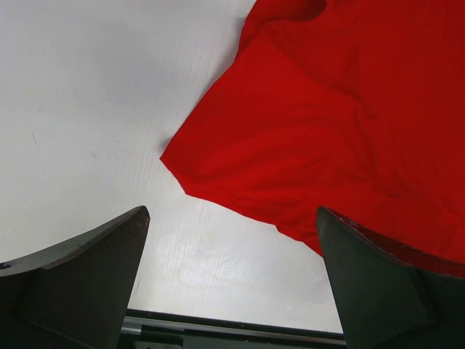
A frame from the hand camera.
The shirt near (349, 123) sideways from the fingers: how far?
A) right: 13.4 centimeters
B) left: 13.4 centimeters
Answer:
A) right: 13.4 centimeters
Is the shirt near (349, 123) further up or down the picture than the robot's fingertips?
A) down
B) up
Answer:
B) up
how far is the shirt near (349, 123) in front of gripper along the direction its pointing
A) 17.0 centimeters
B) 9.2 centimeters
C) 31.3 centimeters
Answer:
A) 17.0 centimeters
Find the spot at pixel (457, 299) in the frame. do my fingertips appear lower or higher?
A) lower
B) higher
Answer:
B) higher
